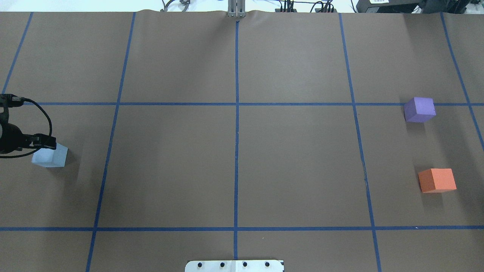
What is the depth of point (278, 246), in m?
0.74
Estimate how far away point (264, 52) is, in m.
0.98
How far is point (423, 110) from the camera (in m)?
0.83
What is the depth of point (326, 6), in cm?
113.6
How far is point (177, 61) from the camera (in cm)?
96.4
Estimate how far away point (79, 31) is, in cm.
99.9
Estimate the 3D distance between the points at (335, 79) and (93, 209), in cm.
88.6
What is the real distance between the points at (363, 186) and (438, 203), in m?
0.23
